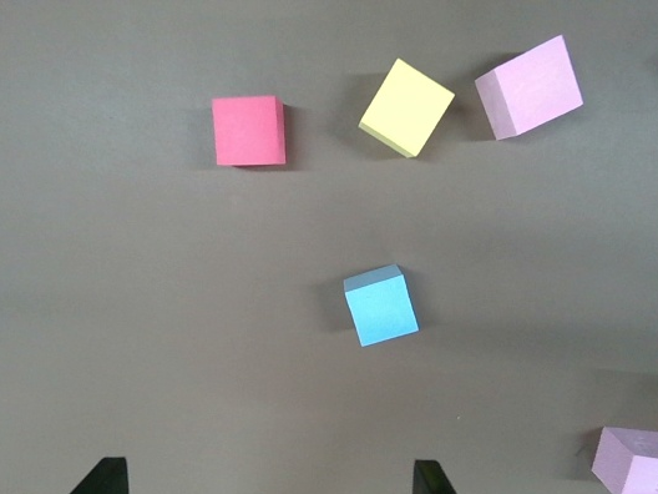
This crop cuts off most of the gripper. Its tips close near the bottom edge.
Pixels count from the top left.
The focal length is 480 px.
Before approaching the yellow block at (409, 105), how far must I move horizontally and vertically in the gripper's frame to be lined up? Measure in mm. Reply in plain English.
The sideways and vertical offset from the gripper's axis to the yellow block at (409, 105) is 107 mm right and 215 mm up.
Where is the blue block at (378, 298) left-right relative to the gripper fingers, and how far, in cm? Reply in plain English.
The lateral offset of the blue block at (378, 298) from the gripper fingertips is 8.6 cm right.
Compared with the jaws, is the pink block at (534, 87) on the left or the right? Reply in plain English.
Aligning the TCP with the pink block at (534, 87) requires a shift to the right.
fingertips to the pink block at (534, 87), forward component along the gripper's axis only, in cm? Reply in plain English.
Along where the gripper points, the separation between its tips and the pink block at (534, 87) is 27.7 cm.
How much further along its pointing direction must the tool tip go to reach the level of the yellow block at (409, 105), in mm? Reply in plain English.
The gripper's remaining advance to be level with the yellow block at (409, 105) is 284 mm.
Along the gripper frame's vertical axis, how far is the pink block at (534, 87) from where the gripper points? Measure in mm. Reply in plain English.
The gripper's vertical error to the pink block at (534, 87), expressed in its own frame, is 229 mm up.
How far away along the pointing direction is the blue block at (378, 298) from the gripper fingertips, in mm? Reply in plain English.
Along where the gripper points, the separation between its tips and the blue block at (378, 298) is 317 mm.
